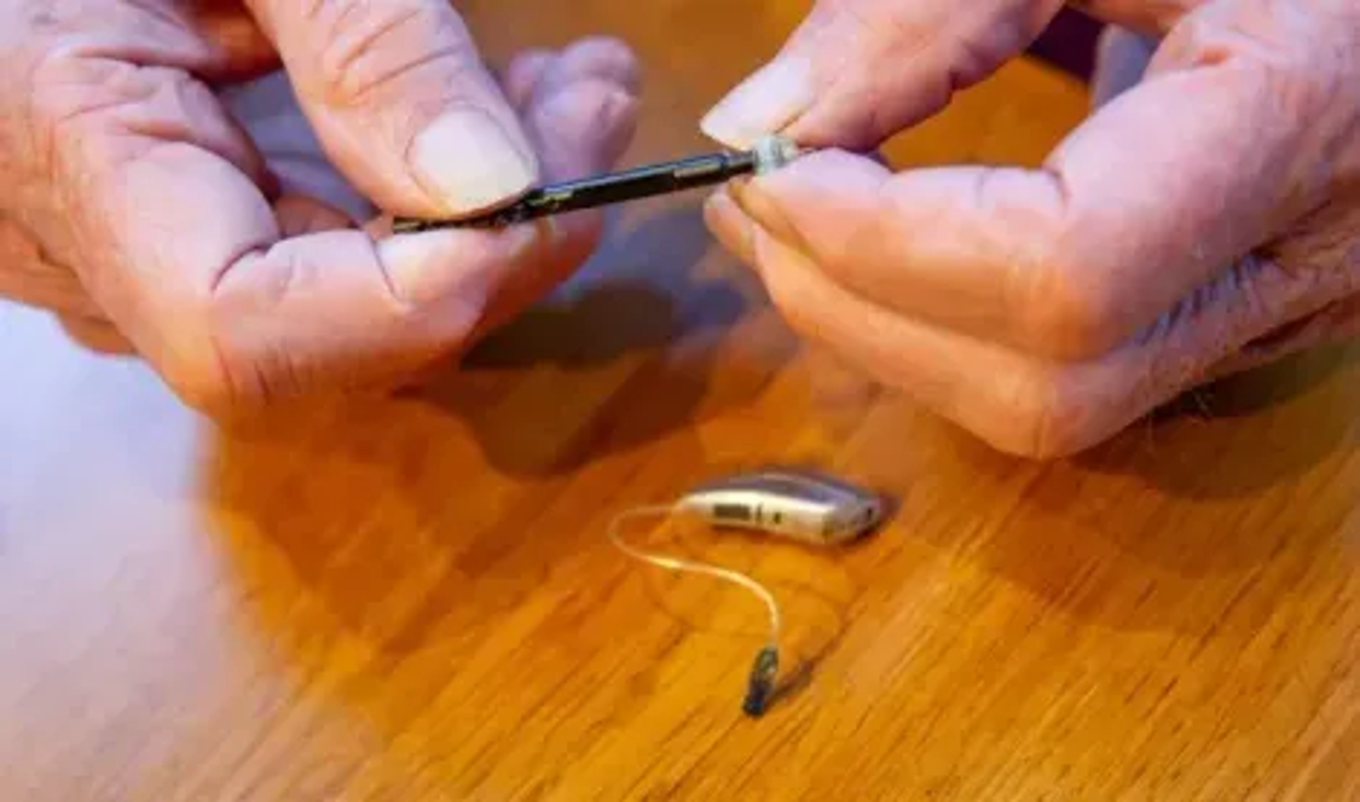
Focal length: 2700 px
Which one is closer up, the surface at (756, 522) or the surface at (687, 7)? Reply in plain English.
The closer one is the surface at (756, 522).
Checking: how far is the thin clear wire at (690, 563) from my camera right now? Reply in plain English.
Somewhere near 364 mm.
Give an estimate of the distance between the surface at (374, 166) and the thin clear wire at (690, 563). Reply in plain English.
About 68 mm, straight-line.
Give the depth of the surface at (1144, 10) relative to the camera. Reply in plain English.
The camera is 360 mm from the surface at (1144, 10).
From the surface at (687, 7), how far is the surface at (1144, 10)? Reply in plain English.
My estimate is 89 mm.
